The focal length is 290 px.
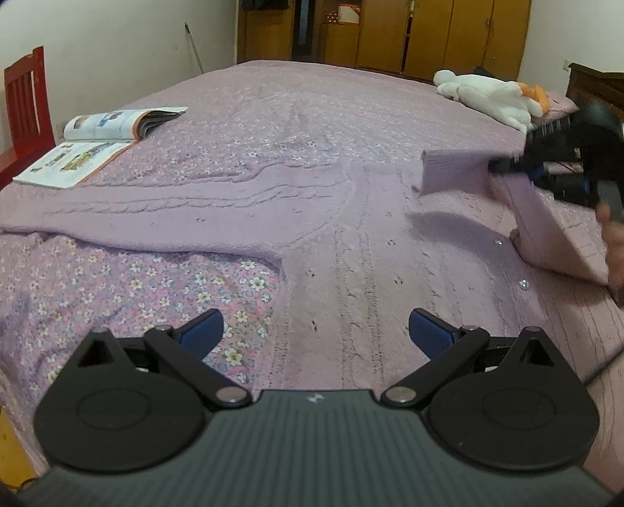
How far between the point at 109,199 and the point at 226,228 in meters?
0.175

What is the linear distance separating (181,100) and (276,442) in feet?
2.560

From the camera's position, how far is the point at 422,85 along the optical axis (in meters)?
1.221

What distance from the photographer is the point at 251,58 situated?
284.7cm

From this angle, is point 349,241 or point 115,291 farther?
point 349,241

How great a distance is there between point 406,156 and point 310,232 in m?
0.268

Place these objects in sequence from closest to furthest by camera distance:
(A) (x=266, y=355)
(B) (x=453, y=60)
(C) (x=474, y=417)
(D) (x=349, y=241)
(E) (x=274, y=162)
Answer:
(C) (x=474, y=417) < (A) (x=266, y=355) < (D) (x=349, y=241) < (E) (x=274, y=162) < (B) (x=453, y=60)

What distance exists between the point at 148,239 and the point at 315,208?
0.172 meters

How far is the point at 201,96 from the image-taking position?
2.152 ft

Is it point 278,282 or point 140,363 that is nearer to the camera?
point 140,363

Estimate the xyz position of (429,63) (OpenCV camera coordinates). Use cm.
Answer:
(106.4, -167.0, 220.1)

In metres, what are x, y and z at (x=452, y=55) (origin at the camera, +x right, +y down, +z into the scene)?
(1.283, -1.749, 2.106)

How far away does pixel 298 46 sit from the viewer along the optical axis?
2611mm

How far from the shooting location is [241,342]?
17.9 cm

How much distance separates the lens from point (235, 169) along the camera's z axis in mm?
355

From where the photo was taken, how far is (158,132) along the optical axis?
0.447 metres

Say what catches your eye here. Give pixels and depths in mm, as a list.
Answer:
- cardigan (351, 234): 276 mm
- bed (312, 101): 641 mm

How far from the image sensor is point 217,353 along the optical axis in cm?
16.7
